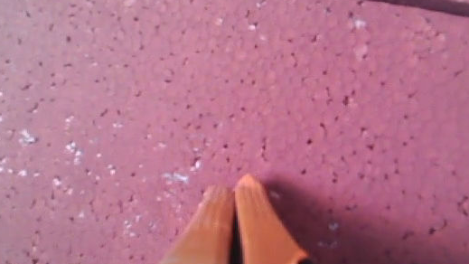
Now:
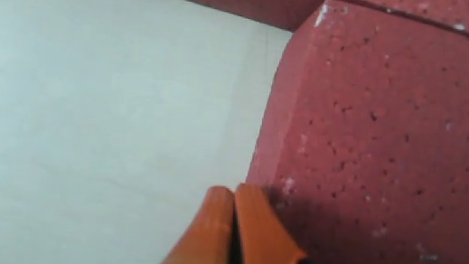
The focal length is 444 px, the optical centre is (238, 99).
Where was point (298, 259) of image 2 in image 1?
on the gripper
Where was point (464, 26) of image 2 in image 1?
out of view
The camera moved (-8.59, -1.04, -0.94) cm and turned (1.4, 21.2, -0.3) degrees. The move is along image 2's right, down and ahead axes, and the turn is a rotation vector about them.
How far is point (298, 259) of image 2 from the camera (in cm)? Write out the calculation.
Match in image 1: it moves with the camera, so can't triangulate
Depth ≈ 8.1 cm
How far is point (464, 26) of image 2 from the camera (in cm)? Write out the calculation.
Match in image 1: out of view, so can't triangulate
Depth ≈ 13.0 cm
